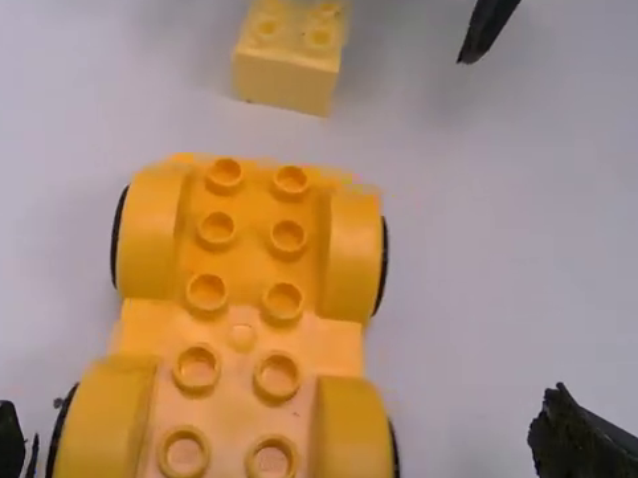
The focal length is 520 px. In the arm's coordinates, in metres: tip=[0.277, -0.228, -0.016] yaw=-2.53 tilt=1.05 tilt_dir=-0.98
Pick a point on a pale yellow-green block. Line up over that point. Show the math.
Pale yellow-green block: at (287, 52)
Going straight down, the gripper lands at: (270, 431)
Offset right in the image ~ 0.006 m
Offset up in the image ~ 0.112 m
Image right, in the arm's axes = (cos(yaw), sin(yaw)) = (cos(-2.53), sin(-2.53)) = (-0.819, -0.574)
Image up, in the arm's axes = (-sin(yaw), cos(yaw)) = (0.574, -0.819)
Move = offset right * image right + offset up * image up = 0.006 * (-0.819, -0.574) + 0.112 * (0.574, -0.819) = (0.059, -0.095) m
Target = tip + move = (0.277, -0.228) + (0.059, -0.095) = (0.336, -0.323) m
Length of the move = sqrt(0.059**2 + (-0.095)**2) = 0.112 m
Lined up before moving (within 0.02 m)? 0.112 >= 0.02, so no
